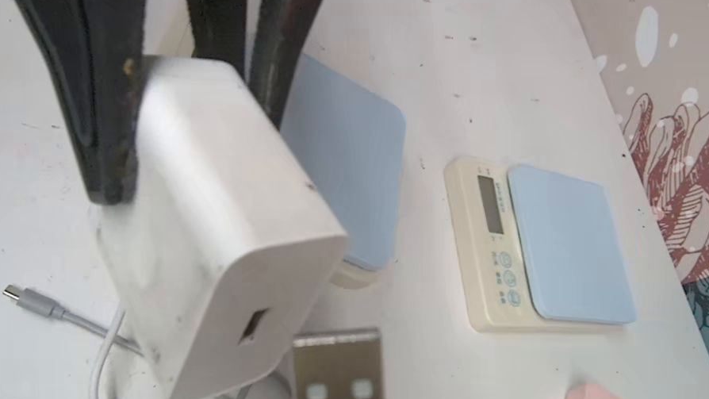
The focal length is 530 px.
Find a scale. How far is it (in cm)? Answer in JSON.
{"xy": [536, 232], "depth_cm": 43.6}
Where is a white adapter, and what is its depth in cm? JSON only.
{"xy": [224, 245], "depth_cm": 9.7}
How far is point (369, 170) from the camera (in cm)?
35.9
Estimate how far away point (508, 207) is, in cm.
44.7
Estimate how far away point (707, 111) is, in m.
0.61
